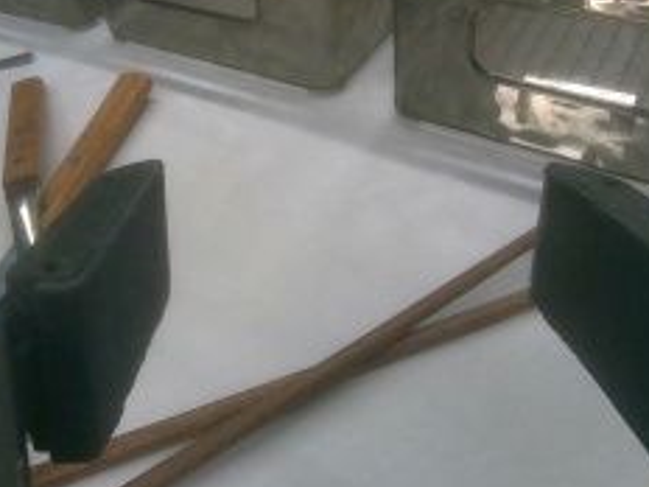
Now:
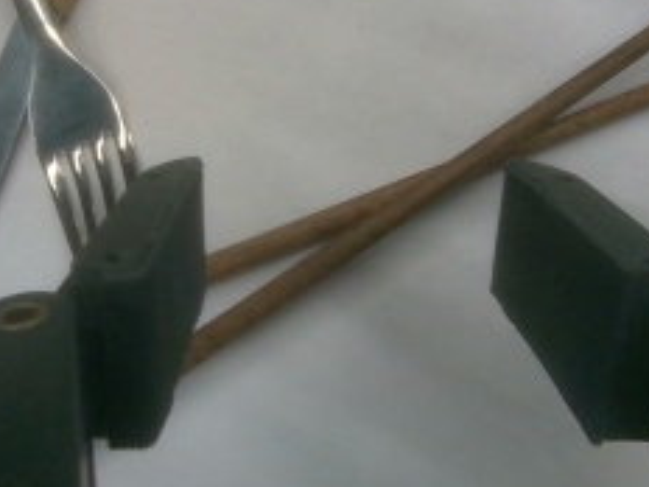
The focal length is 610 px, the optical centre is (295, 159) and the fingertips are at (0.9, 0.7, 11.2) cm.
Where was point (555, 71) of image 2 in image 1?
[428, 288]
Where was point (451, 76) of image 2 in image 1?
[344, 292]
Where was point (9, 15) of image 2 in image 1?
[7, 240]
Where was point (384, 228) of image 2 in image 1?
[257, 421]
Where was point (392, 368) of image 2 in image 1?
out of view
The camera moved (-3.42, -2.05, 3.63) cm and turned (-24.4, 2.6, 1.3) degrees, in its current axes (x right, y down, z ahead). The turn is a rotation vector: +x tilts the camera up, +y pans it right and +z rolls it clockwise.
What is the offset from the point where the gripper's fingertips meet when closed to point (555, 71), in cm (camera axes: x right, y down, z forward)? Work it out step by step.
In image 1: (428, 288)
Lens distortion: small
Without the rotation = (428, 288) rotated by (24.4, -2.6, -1.3) degrees = (399, 21)
Shift in x = 399 − 555 = -156 px
Pixels from centre = 399 − 295 = 104 px
Depth = (focal length × move right − pixels from centre × move ahead) / shift = (610 × (-3.42) − 104 × 3.63) / (-156) = (-2086.2 − 377.52) / (-156) = -2463.72 / (-156) = 15.8 cm
Right of the camera = (x − centre x) × depth / focal length = (555 − 295) × 15.8 / 610 = 6.7 cm
Down from the camera = (y − centre y) × depth / focal length = (71 − 159) × 15.8 / 610 = -2.3 cm
From the fingertips = (right, down, depth) − fingertips = (6.7, -2.3, 15.8) − (0.9, 0.7, 11.2) = (5.8, -3.0, 4.6) cm
Between the fingers? no
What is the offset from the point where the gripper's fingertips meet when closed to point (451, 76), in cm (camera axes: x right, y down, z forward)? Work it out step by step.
In image 1: (344, 292)
Lens distortion: small
Without the rotation = (344, 292) rotated by (24.4, -2.6, -1.3) degrees = (316, 27)
Shift in x = 316 − 451 = -135 px
Pixels from centre = 316 − 295 = 21 px
Depth = (focal length × move right − pixels from centre × move ahead) / shift = (610 × (-3.42) − 21 × 3.63) / (-135) = (-2086.2 − 76.23) / (-135) = -2162.43 / (-135) = 16.0 cm
Right of the camera = (x − centre x) × depth / focal length = (451 − 295) × 16.0 / 610 = 4.1 cm
Down from the camera = (y − centre y) × depth / focal length = (76 − 159) × 16.0 / 610 = -2.2 cm
From the fingertips = (right, down, depth) − fingertips = (4.1, -2.2, 16.0) − (0.9, 0.7, 11.2) = (3.2, -2.9, 4.8) cm
Between the fingers? no
